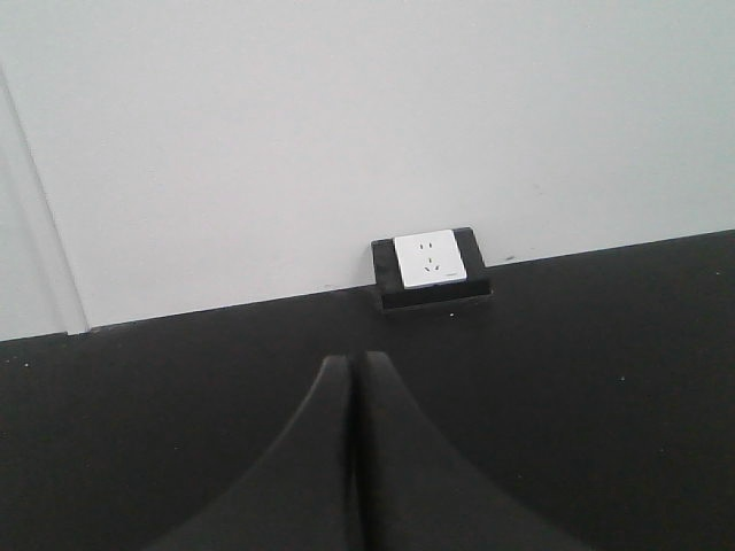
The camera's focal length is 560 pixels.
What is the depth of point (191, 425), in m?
0.564
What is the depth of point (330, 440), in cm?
8.2
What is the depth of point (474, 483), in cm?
7.2
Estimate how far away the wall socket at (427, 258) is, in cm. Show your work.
Physical span ≈ 8.4 cm
Edges: (399, 263), (459, 254)
Apparent span = √((459 − 399)² + (263 − 254)²) = 61 px
Distance = focal length × physical span ÷ apparent span = 560 × 8.4 ÷ 61 = 77.1 cm
